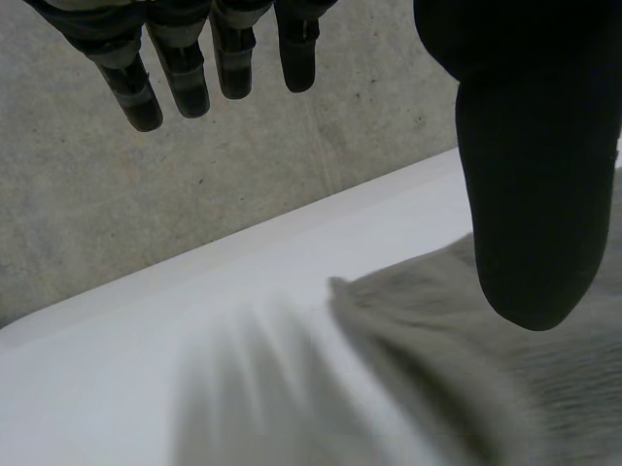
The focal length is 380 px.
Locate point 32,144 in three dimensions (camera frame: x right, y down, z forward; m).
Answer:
(-0.394, -0.130, 0.532)

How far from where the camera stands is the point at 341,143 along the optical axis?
683mm

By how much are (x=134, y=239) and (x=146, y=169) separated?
11.2cm

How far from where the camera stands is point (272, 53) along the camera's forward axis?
24.19 inches

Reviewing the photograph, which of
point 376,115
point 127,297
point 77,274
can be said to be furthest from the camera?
point 376,115

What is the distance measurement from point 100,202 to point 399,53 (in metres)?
0.566

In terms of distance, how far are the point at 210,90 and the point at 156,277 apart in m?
0.297

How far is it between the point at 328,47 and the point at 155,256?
45.3 centimetres

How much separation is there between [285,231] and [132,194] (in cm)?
24.5

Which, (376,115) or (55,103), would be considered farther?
(376,115)

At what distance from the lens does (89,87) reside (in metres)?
0.542

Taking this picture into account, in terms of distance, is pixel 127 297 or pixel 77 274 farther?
pixel 77 274

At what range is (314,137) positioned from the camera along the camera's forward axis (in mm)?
665

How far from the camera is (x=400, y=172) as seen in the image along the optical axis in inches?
27.78

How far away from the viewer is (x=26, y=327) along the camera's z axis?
1.650ft

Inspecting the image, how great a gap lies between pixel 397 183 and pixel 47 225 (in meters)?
0.545

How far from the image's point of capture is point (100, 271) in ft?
1.945

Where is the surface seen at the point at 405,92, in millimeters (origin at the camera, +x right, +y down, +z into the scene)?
(174, -267, 705)

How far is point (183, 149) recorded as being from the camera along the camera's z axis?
59.9 centimetres

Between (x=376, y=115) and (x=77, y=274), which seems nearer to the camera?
(x=77, y=274)

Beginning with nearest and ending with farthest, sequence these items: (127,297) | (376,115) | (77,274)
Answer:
(127,297) < (77,274) < (376,115)

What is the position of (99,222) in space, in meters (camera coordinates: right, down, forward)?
(-0.324, -0.021, 0.579)

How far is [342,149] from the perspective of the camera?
686 mm
